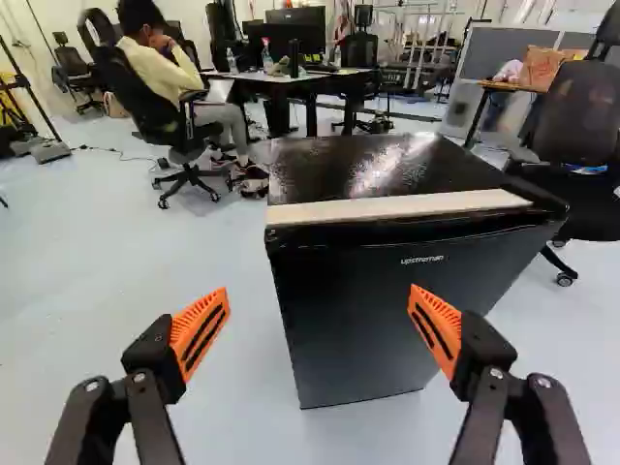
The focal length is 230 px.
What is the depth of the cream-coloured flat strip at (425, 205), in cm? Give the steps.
Real size ≈ 41.3 cm
Edges: (266, 217), (523, 198)
Size in the image = √((523 − 266)² + (217 − 198)²) = 258 px
Distance = focal length × real size ÷ size in the image = 230 × 41.3 ÷ 258 = 36.8 cm
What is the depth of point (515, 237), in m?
0.360
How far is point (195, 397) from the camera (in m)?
0.850
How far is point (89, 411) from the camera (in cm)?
8.8
